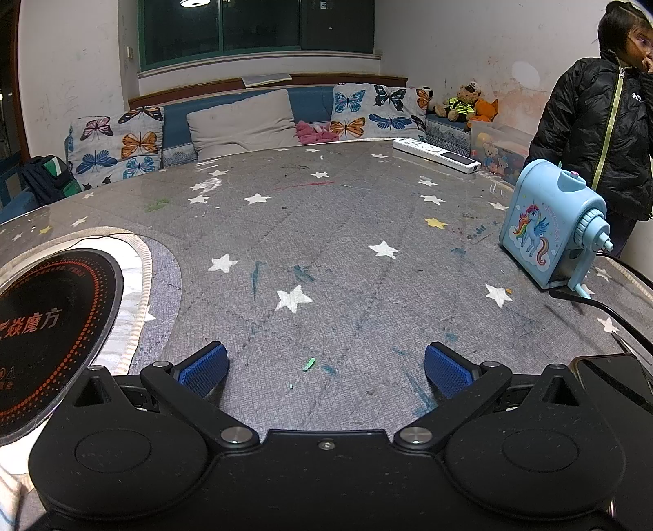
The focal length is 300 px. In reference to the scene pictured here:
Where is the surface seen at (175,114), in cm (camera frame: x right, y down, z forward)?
(-85.5, -88.7, 138.5)

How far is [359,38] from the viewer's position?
85.04 inches

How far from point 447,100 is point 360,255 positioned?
74.55 inches

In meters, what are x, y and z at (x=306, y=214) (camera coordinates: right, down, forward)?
(-0.021, -0.055, 0.283)

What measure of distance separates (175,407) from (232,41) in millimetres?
2728

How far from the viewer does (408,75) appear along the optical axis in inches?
79.05

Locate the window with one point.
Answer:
(256,29)

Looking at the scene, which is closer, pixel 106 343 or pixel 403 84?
pixel 106 343

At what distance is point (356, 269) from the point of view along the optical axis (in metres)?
0.215

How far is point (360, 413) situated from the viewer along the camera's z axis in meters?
0.129

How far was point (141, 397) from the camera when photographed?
75mm

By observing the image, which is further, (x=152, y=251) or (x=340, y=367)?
(x=152, y=251)

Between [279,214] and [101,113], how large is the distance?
193.1 cm

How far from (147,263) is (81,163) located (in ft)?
5.321

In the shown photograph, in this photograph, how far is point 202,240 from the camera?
9.77 inches

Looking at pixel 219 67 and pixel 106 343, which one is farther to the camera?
pixel 219 67

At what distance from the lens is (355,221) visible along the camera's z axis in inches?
10.69

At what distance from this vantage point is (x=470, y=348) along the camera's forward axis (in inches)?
6.16
